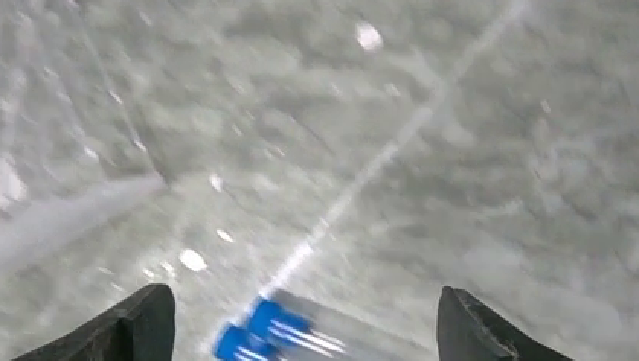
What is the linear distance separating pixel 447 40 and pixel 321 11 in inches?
1.55

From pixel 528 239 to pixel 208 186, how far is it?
104 millimetres

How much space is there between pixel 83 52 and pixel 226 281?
0.304ft

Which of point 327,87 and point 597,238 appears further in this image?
point 327,87

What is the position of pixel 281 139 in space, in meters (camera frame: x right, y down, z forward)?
(-0.012, -0.013, 0.212)

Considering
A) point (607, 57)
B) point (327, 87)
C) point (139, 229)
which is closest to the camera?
point (607, 57)

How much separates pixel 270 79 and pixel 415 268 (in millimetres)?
74

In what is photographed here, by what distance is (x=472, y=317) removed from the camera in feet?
0.39

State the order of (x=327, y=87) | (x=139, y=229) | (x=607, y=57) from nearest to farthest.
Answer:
(x=607, y=57) < (x=327, y=87) < (x=139, y=229)

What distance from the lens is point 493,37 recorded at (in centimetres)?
18.9

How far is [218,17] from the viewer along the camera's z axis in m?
0.21

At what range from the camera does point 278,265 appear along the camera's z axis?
0.22 metres

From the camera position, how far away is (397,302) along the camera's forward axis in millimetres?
205

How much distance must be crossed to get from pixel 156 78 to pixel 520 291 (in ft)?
0.44

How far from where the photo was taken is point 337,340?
213 millimetres

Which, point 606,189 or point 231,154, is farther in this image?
point 231,154

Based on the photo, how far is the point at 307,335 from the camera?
0.698ft

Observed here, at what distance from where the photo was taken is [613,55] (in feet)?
0.59

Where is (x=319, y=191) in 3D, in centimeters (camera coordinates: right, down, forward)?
(0.0, 0.4, 20.9)

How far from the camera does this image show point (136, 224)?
0.759 ft

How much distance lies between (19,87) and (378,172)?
13.5 cm

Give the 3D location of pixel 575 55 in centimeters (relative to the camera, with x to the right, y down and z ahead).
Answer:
(7.0, -3.4, 18.2)

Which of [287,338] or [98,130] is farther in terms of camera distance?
[98,130]
